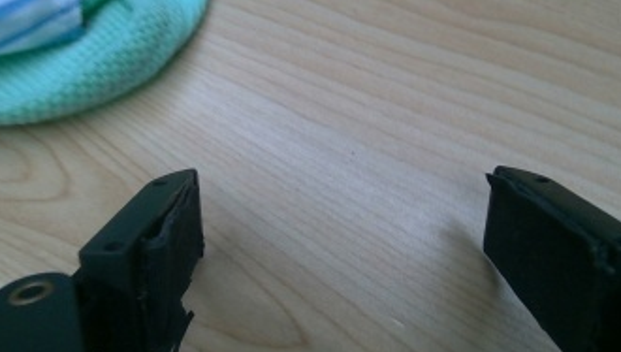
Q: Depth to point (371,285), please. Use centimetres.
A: 10.3 centimetres
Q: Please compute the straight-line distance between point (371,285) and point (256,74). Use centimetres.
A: 7.4 centimetres
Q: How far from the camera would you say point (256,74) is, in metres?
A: 0.132 metres
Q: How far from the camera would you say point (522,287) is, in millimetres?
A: 79 millimetres
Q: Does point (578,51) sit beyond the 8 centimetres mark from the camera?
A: yes
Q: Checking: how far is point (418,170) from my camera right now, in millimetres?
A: 117 millimetres
